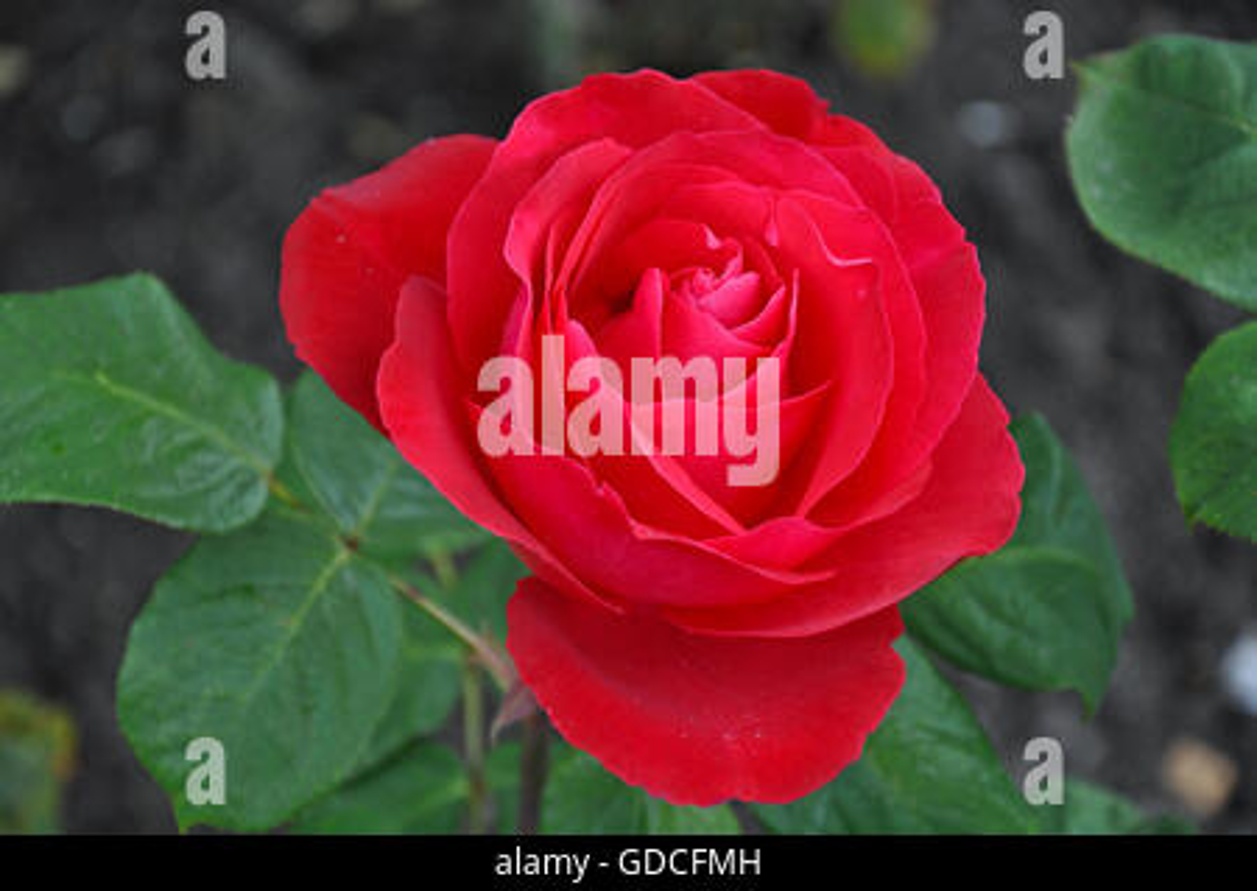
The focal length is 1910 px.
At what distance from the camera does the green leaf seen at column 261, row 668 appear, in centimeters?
I'd estimate 28.5 cm.
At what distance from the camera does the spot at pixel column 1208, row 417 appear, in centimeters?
I'd estimate 26.6 cm.
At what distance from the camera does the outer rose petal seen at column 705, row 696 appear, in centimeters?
I'd estimate 24.5 cm.
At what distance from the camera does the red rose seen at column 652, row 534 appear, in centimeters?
I'd estimate 22.9 cm.
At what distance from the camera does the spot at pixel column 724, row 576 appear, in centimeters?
I'd estimate 23.5 cm.
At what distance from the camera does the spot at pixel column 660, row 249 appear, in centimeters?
I'd estimate 25.2 cm.
